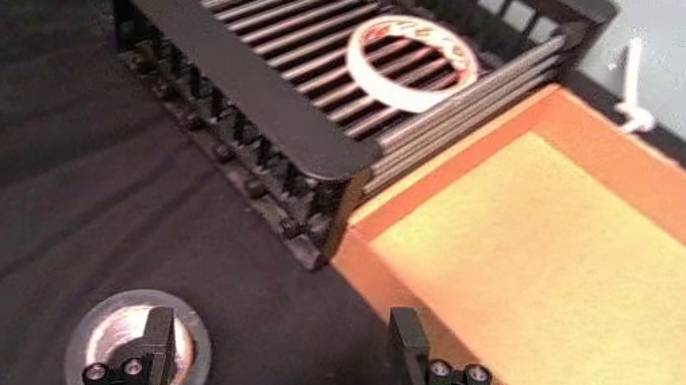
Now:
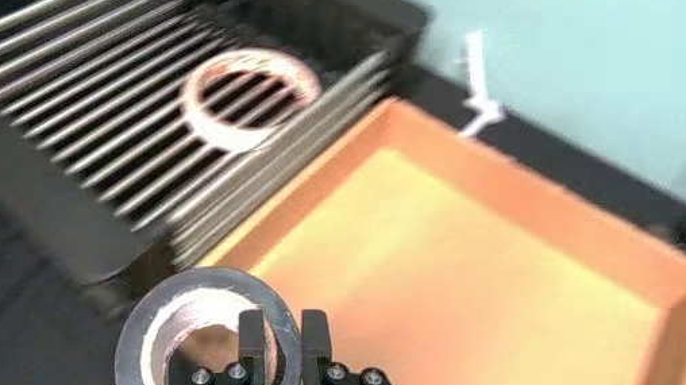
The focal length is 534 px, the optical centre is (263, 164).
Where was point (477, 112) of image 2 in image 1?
[627, 118]
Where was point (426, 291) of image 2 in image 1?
[570, 268]
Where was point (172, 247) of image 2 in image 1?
[371, 171]
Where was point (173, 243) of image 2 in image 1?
[373, 168]
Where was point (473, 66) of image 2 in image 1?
[628, 73]
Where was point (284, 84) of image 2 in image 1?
[441, 55]
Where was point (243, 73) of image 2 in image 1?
[402, 38]
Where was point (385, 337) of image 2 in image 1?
[530, 300]
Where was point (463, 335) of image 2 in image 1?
[606, 315]
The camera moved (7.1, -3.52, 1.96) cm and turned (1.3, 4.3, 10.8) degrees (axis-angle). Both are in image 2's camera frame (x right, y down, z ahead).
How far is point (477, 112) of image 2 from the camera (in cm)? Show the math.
In image 1: (627, 118)
Lens distortion: small
With the camera's turn undone = (627, 118) rotated by (-1.3, -4.3, -10.8) degrees = (557, 71)
Parallax in x = 557 - 477 = 80 px
Pixels from centre = 557 - 263 = 294 px
Depth = (focal length * move right - pixels from centre * move ahead) / parallax = (534 * 7.1 - 294 * 1.96) / 80 = (3791.4 - 576.24) / 80 = 3215.16 / 80 = 40.2 cm
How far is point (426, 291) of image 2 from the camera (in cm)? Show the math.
In image 1: (570, 268)
Lens distortion: small
With the camera's turn undone = (570, 268) rotated by (-1.3, -4.3, -10.8) degrees = (534, 222)
Parallax in x = 534 - 426 = 108 px
Pixels from centre = 534 - 263 = 271 px
Depth = (focal length * move right - pixels from centre * move ahead) / parallax = (534 * 7.1 - 271 * 1.96) / 108 = (3791.4 - 531.16) / 108 = 3260.24 / 108 = 30.2 cm
